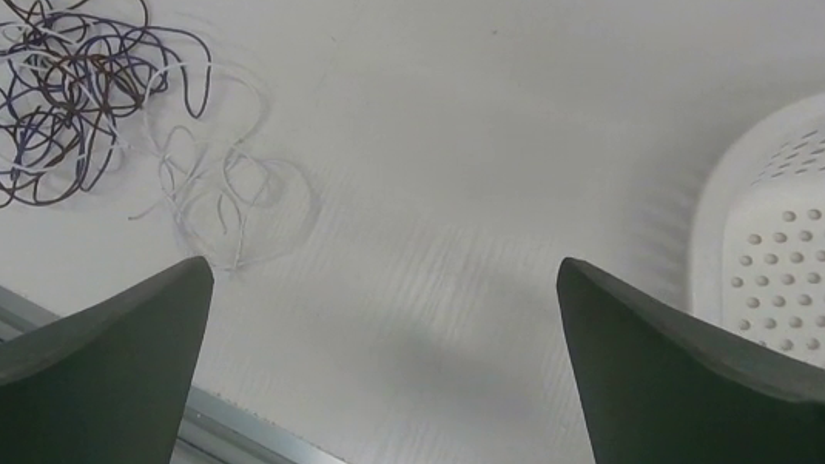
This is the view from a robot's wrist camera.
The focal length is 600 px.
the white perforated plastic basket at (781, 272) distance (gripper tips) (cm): 25.1
